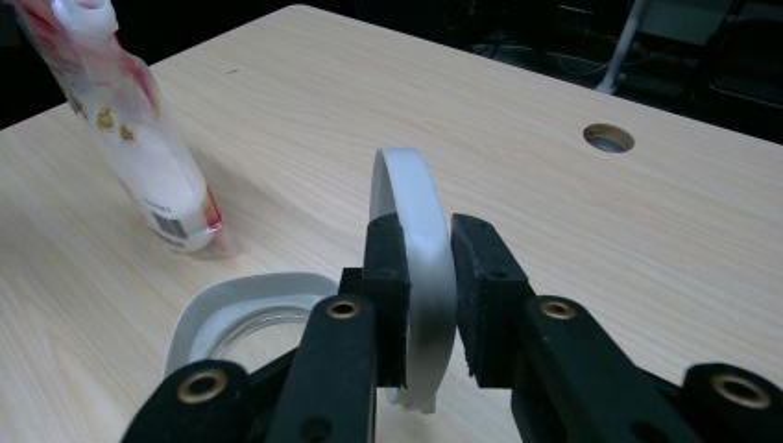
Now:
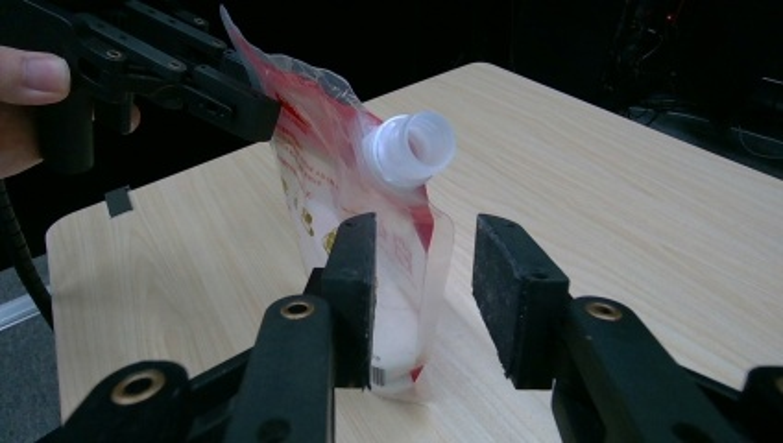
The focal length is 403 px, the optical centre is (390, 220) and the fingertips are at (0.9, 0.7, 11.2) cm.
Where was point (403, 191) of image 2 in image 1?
[96, 39]
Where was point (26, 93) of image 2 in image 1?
out of view
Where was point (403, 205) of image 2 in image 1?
[116, 60]
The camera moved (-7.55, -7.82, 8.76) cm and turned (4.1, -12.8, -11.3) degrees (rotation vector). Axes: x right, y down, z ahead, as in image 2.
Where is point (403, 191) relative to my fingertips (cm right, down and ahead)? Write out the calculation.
Match in image 1: (96, 39)
Lens distortion: small
Corrected for the turn = (96, 39) rotated by (-4.1, 12.8, 11.3) degrees = (253, 52)
Disparity in x = 253 − 403 = -150 px
Pixels from centre = 253 − 390 = -137 px
Depth = (focal length × move right − pixels from centre × move ahead) / disparity = (403 × (-7.55) − (-137) × 8.76) / (-150) = (-3042.65 − (-1200.12)) / (-150) = -1842.53 / (-150) = 12.3 cm
Right of the camera = (x − centre x) × depth / focal length = (403 − 390) × 12.3 / 403 = 0.4 cm
Down from the camera = (y − centre y) × depth / focal length = (191 − 220) × 12.3 / 403 = -0.9 cm
From the fingertips = (right, down, depth) − fingertips = (0.4, -0.9, 12.3) − (0.9, 0.7, 11.2) = (-0.5, -1.6, 1.1) cm
Would closing now pinch that exact spot? maybe
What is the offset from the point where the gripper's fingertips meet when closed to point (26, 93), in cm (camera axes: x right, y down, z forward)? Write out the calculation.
Match in image 1: out of view, so can't triangulate
Depth by eye ≈ 16.4 cm
Right of the camera ≈ -15.0 cm
Down from the camera ≈ -5.3 cm
From the fingertips = (right, down, depth) − fingertips = (-15.0, -5.3, 16.4) − (0.9, 0.7, 11.2) = (-15.9, -6.0, 5.2) cm
Would closing now pinch that exact spot? no
